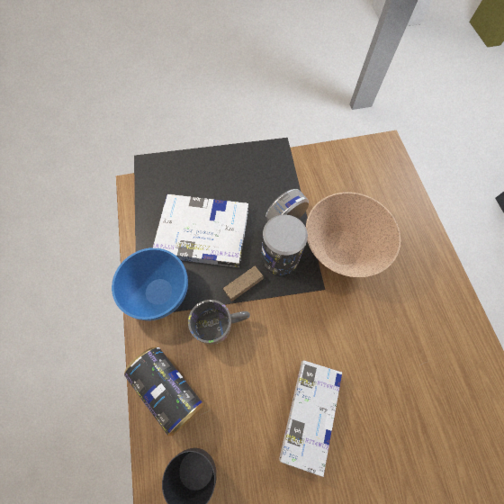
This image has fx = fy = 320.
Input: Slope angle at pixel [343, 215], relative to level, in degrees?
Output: 54°
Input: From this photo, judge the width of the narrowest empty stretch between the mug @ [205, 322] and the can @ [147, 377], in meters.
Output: 0.05 m
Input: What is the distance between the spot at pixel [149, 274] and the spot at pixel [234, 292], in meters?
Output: 0.16 m
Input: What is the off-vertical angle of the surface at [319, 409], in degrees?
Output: 90°
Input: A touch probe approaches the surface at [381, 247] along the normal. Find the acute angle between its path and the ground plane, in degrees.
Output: 35°
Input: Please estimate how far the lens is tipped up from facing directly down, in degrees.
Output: 23°
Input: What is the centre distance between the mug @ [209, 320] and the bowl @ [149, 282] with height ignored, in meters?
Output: 0.12 m
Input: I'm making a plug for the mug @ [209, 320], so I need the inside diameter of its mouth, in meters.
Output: 0.06 m
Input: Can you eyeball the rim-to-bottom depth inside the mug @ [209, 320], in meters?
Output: 0.06 m
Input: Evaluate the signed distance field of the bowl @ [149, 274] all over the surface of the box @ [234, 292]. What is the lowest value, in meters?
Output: 0.06 m
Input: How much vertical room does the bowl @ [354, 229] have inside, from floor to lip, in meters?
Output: 0.07 m
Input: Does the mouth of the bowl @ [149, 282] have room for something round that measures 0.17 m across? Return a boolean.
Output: false
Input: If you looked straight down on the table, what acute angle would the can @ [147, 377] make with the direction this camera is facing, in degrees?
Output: 43°
